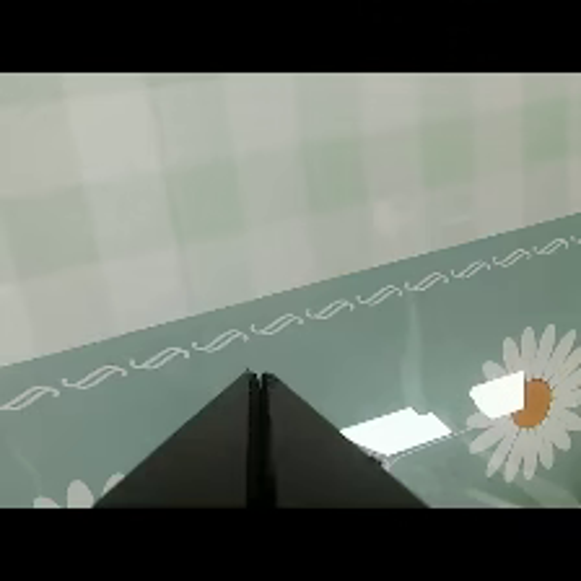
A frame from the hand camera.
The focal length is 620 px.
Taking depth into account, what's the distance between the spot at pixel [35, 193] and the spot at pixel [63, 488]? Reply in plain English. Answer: Just about 15.3 cm.
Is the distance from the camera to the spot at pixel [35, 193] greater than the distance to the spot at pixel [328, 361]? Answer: No
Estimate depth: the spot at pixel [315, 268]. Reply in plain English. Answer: It's 35.7 cm away.
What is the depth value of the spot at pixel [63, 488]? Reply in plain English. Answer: I'd say 32.6 cm.
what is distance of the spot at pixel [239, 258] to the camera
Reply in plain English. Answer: It's roughly 33.7 cm from the lens.
